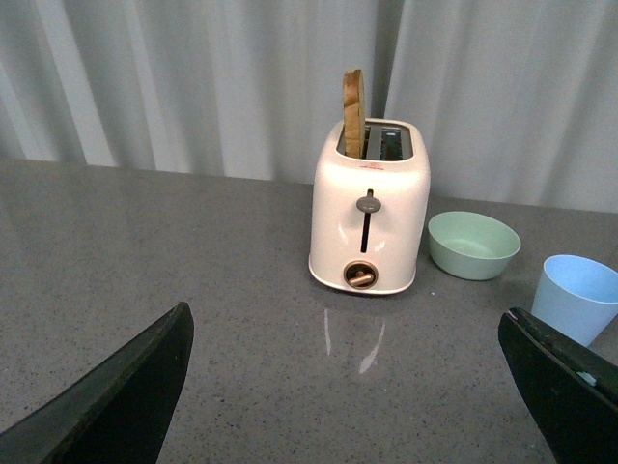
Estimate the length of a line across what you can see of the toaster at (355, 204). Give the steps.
Physical size ≈ 12.1 cm
Edge pixels: (313, 199), (425, 213)
Apparent size = √((425 − 313)² + (213 − 199)²) = 113 px
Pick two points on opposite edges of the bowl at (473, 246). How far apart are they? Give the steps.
Physical size ≈ 11.7 cm
Edge pixels: (428, 232), (510, 259)
Apparent size = √((510 − 428)² + (259 − 232)²) = 86 px
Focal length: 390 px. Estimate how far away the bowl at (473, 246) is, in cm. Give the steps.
Depth = focal length × physical size / apparent size = 390 × 11.7 / 86 = 53.1 cm
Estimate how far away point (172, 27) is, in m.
0.640
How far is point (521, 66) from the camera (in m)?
0.577
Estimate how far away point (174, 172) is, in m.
0.802
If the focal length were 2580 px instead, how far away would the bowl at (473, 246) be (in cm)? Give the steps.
Depth = focal length × physical size / apparent size = 2580 × 11.7 / 86 = 351.0 cm
